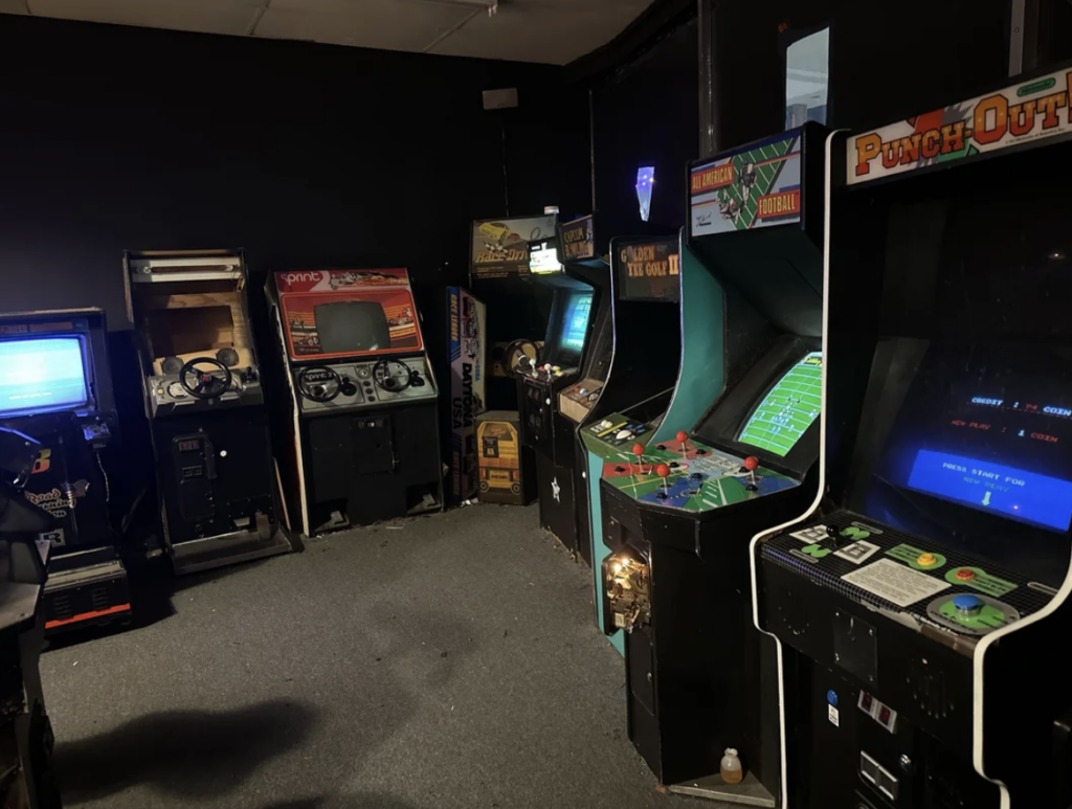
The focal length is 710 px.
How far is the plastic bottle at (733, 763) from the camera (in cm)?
201.4
